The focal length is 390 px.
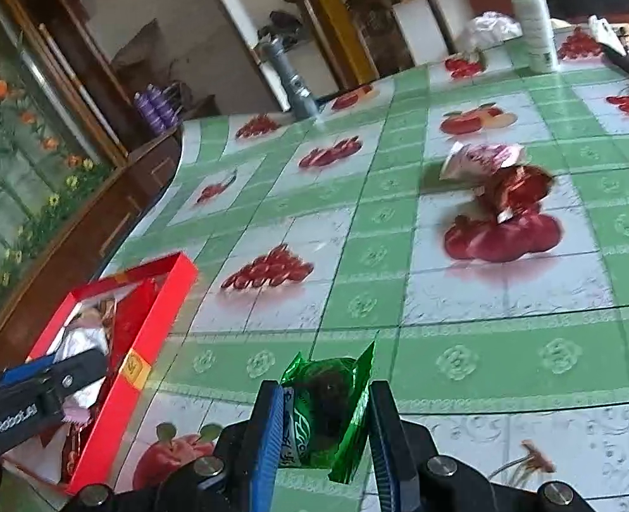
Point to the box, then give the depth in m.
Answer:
(152, 319), 0.330 m

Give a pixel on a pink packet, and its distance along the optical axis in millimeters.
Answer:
(481, 158), 296 millimeters

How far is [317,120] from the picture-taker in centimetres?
62.9

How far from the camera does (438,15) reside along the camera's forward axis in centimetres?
94.4

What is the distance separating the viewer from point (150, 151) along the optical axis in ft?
4.887

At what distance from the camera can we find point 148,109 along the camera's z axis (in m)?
1.504

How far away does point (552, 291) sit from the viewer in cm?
20.1

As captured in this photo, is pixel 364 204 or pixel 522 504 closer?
pixel 522 504

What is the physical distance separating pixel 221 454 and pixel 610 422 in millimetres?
171

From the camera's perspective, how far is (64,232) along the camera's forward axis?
3.761 feet

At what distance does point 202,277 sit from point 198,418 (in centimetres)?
17.2

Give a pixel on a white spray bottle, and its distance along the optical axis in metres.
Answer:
(532, 21), 0.387 metres

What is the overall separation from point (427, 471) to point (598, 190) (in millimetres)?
278

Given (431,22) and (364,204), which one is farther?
(431,22)

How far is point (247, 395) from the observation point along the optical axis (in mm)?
250

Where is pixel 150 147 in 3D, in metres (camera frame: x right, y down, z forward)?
(-0.689, -0.468, 1.505)

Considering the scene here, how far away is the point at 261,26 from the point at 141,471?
5.463ft

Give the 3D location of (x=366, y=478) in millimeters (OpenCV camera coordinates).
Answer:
(26, 110, 171)

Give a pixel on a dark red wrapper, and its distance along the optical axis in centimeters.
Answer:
(519, 189), 24.3 centimeters

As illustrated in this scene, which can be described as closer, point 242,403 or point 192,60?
point 242,403

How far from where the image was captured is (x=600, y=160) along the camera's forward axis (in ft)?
0.859

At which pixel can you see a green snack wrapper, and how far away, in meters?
[326, 414], 0.108 meters
